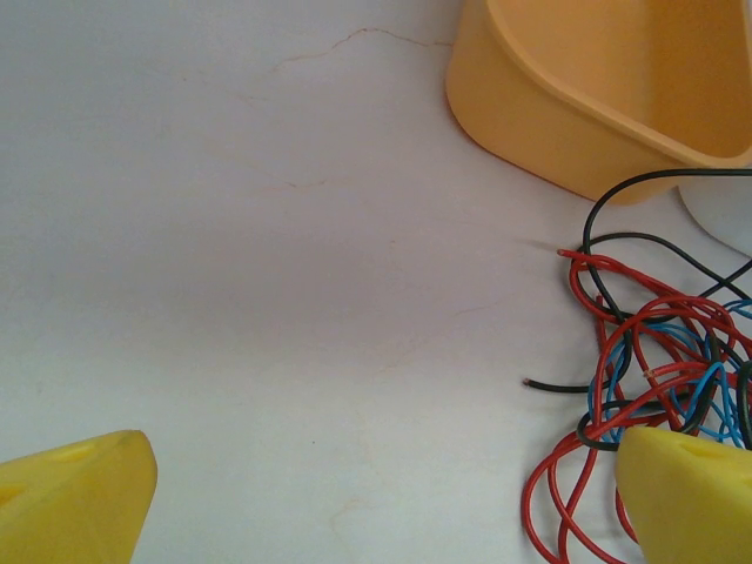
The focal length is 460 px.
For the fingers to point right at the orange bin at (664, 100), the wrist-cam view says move up.
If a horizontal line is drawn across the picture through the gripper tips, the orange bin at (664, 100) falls above it.
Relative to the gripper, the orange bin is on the right.
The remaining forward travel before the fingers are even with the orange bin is 251 mm.
